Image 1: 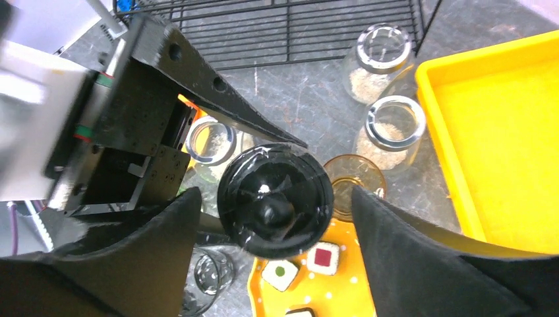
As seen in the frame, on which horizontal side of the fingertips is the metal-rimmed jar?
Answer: right
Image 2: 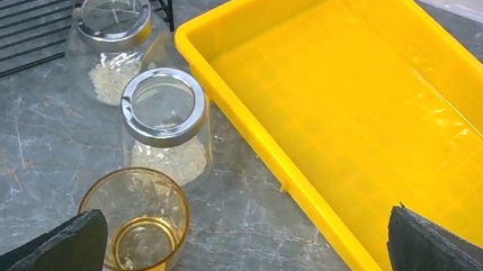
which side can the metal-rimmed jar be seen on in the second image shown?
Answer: left
